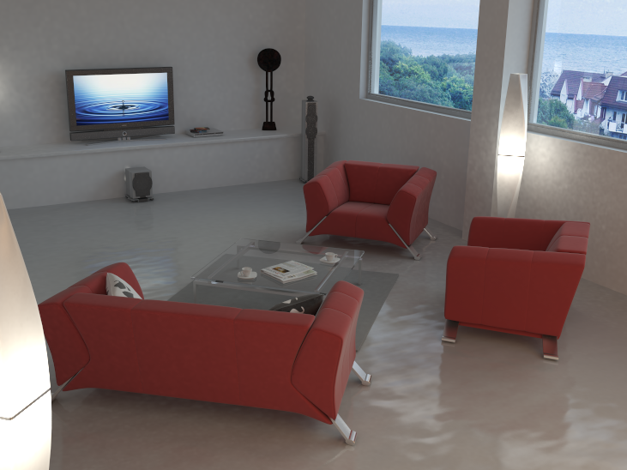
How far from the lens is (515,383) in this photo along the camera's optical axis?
16.4ft

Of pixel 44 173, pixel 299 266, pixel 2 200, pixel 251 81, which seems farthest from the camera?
pixel 251 81

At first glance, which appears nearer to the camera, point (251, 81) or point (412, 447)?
point (412, 447)

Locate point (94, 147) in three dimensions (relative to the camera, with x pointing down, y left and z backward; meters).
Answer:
(-1.09, 2.70, -9.30)

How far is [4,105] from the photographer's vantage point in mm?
9138

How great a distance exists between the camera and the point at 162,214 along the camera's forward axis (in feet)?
28.8

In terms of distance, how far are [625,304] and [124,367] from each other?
4.20 meters

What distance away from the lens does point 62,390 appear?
4564 millimetres

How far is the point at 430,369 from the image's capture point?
17.0 feet

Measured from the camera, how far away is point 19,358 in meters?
2.48

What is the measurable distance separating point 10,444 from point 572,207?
5.67 meters

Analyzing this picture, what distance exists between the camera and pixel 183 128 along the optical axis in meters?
10.3

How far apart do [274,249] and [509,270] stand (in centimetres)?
218

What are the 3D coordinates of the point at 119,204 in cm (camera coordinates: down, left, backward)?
(-37, 237, -921)

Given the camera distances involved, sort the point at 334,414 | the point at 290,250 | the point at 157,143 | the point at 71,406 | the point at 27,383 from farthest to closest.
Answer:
the point at 157,143 → the point at 290,250 → the point at 71,406 → the point at 334,414 → the point at 27,383

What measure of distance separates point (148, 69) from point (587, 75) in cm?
539

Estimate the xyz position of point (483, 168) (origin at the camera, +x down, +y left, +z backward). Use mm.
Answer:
(-664, -1694, -7650)

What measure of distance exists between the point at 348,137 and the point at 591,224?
409cm

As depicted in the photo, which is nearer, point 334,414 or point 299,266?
point 334,414

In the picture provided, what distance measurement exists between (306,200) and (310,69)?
12.5 feet

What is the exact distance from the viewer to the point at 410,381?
16.4 ft

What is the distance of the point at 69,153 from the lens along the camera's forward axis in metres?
9.03

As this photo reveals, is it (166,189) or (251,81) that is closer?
(166,189)
